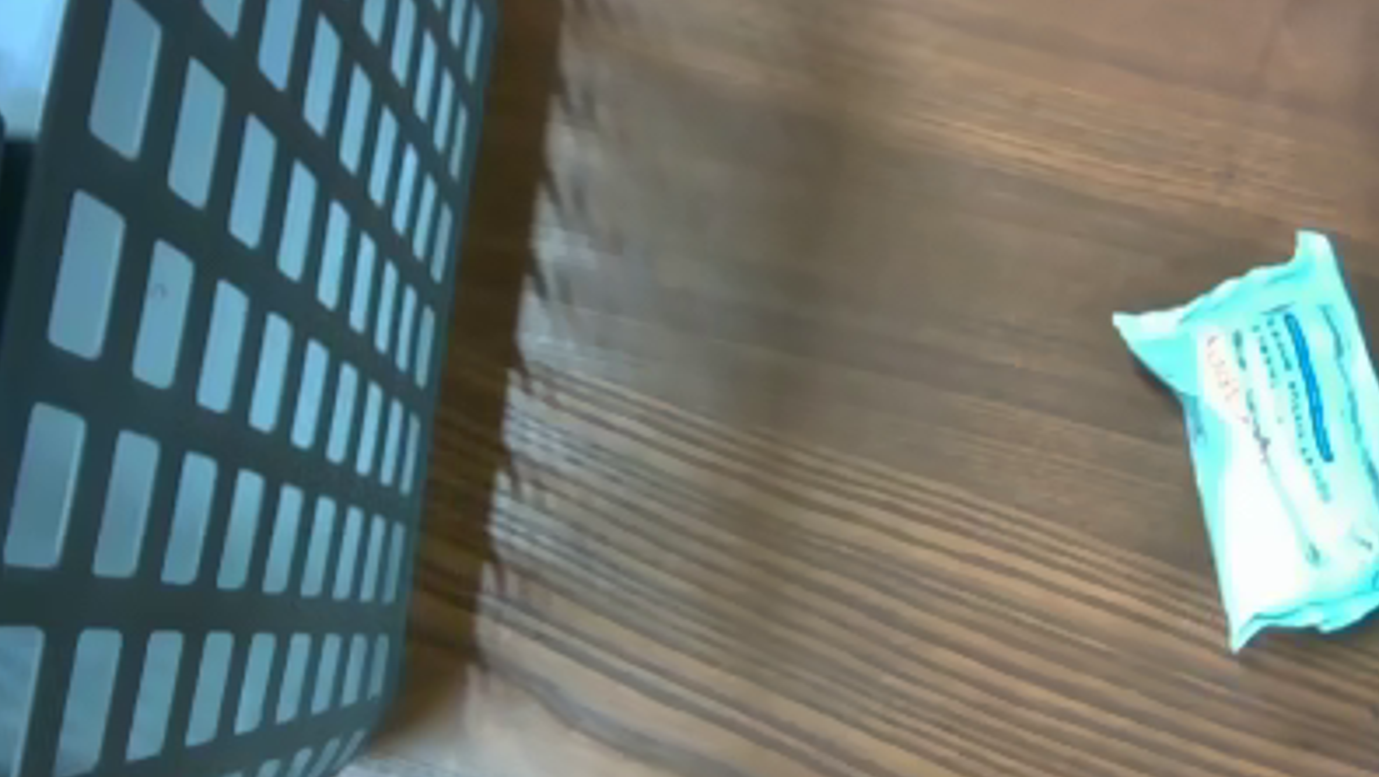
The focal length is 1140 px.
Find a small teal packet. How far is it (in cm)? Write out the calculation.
Position in the image: (1261, 358)
Edges: (1224, 283), (1348, 625)
Size in pixels = sqrt((1348 - 1224)^2 + (625 - 283)^2) = 364 px
Real size ≈ 11.7 cm
Distance from the camera = focal length * real size / size in pixels = 1140 * 11.7 / 364 = 36.6 cm
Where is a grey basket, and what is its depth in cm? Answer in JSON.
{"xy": [92, 663], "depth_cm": 20.5}
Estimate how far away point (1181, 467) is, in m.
0.397
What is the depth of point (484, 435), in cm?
42.8
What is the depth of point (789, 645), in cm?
40.3
